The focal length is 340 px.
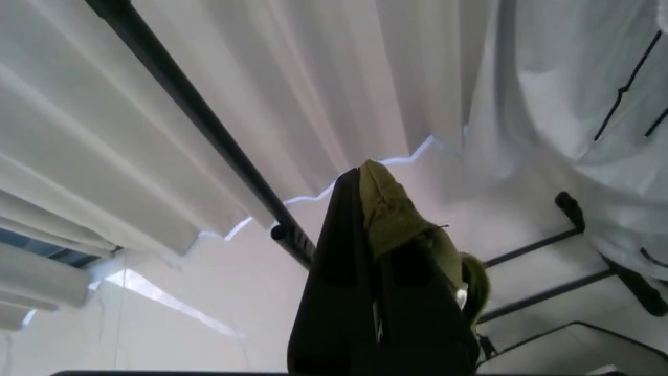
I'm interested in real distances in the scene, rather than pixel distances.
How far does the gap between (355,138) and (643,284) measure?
93.6cm

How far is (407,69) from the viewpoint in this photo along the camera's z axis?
3.425 ft

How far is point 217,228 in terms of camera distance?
139.5cm

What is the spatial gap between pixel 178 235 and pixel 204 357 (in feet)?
1.613

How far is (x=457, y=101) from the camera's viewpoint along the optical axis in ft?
3.695

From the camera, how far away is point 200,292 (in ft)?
4.341

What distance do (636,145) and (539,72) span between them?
0.162 meters

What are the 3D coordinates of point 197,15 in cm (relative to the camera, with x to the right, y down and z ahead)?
(-31.4, -39.7, 77.3)

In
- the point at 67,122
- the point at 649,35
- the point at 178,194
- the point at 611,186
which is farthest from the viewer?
the point at 178,194

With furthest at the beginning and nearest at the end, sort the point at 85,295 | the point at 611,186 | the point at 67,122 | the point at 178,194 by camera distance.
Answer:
the point at 85,295
the point at 178,194
the point at 67,122
the point at 611,186

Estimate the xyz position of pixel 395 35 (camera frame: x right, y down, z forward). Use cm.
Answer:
(16.9, -42.3, 93.9)

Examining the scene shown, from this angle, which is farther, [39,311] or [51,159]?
[39,311]

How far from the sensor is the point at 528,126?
604mm

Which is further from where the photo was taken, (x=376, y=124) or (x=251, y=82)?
(x=376, y=124)

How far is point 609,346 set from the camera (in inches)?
27.13

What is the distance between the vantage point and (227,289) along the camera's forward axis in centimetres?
129.8

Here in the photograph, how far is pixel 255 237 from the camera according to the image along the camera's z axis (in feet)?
4.562

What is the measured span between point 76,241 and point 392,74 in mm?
1349

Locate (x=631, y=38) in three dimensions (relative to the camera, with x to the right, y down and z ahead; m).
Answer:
(0.360, -0.181, 0.409)

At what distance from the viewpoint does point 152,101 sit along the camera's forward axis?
89.4 cm

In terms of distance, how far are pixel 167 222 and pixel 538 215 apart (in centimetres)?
134.7

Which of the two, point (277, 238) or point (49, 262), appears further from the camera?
point (49, 262)

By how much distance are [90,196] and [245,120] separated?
558 mm
